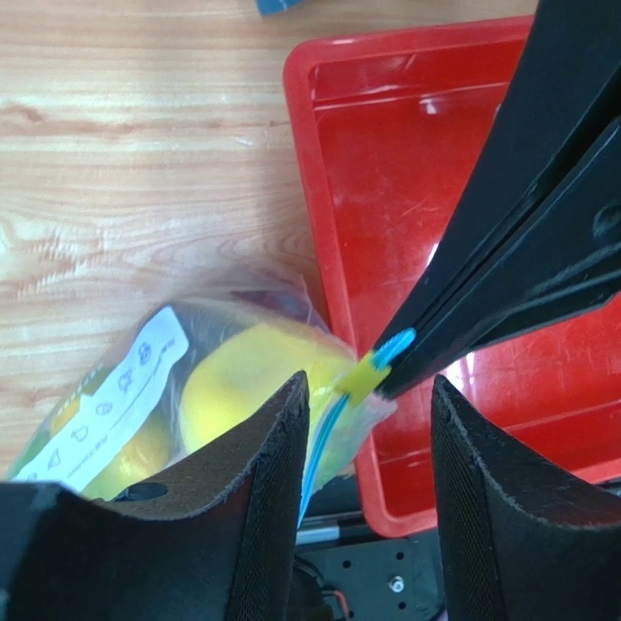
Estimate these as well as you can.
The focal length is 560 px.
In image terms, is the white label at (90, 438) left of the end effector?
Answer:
Yep
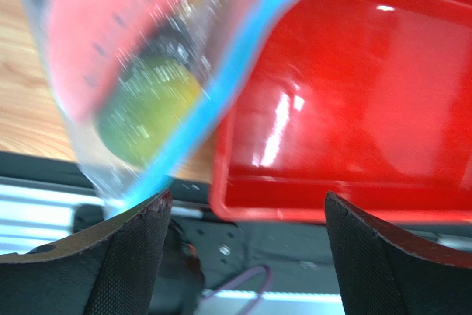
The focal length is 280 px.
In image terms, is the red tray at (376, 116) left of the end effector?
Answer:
Nope
